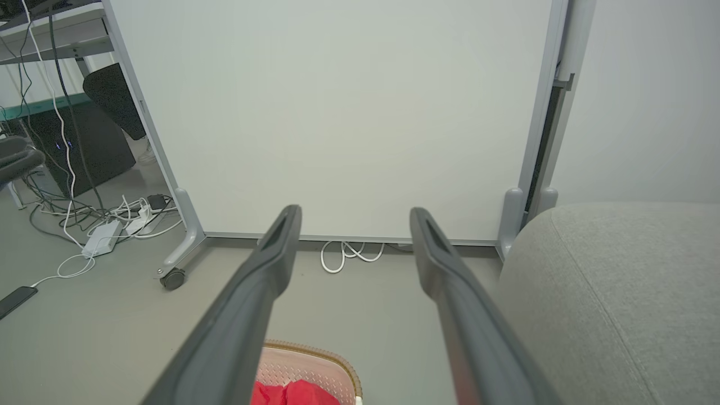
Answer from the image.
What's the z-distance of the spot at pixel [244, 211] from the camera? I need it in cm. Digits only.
84.4

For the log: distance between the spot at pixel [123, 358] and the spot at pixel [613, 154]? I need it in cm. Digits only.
121.1

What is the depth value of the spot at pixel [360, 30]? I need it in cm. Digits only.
55.8

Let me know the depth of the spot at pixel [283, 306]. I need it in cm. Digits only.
71.4

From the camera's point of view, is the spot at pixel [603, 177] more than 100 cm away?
No

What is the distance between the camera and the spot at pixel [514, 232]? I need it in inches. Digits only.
28.3

